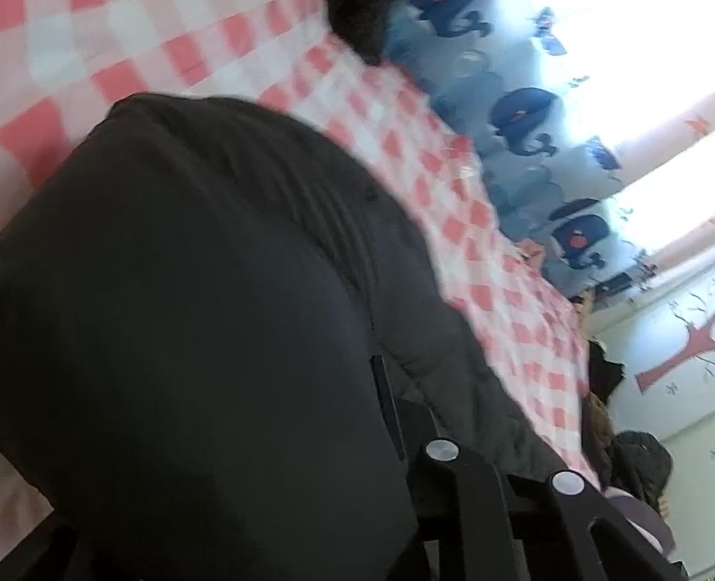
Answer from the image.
For the point at 600,49 and the point at 143,60, which is farther from the camera?

The point at 600,49

Say which is nearer to the lens: the point at 552,310 or the point at 68,41.

The point at 68,41

Pick the nearer of the point at 539,191 and the point at 166,51.

The point at 166,51

Find the depth of the point at 449,101.

1049mm

How long would a straight line from the point at 143,60 to the point at 68,41 be?

94mm

What's the 3D distance the point at 449,101 to the point at 166,51?

902mm

How far is the point at 552,310 from the point at 539,191?

383mm

